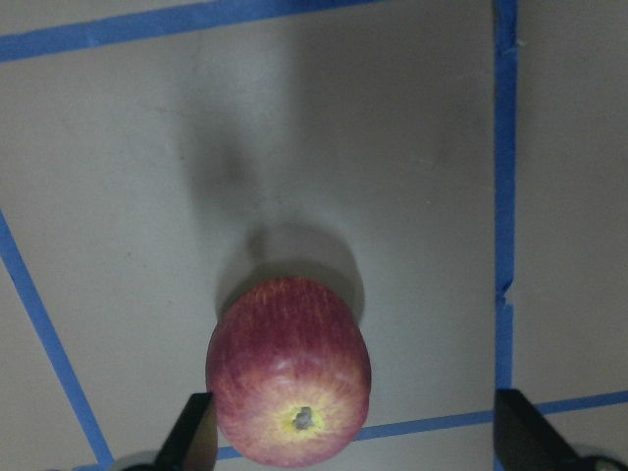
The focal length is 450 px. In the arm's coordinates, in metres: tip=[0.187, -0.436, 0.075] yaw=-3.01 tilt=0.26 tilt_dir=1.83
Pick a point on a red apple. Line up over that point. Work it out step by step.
Red apple: pixel (288, 372)
Going straight down, the gripper lands at: (344, 351)
Error right in the image: about -0.023 m
Error up in the image: about -0.003 m
Image right, in the arm's axes = (cos(yaw), sin(yaw)) = (cos(-3.01), sin(-3.01)) = (-0.991, -0.131)
Image up, in the arm's axes = (-sin(yaw), cos(yaw)) = (0.131, -0.991)
Move = error right * image right + error up * image up = -0.023 * (-0.991, -0.131) + (-0.003) * (0.131, -0.991) = (0.022, 0.006) m
Goal = tip + move = (0.187, -0.436) + (0.022, 0.006) = (0.209, -0.430) m
Length of the move = sqrt(0.022^2 + 0.006^2) = 0.023 m
Lined up before the move (within 0.02 m)? 0.023 >= 0.02, so no
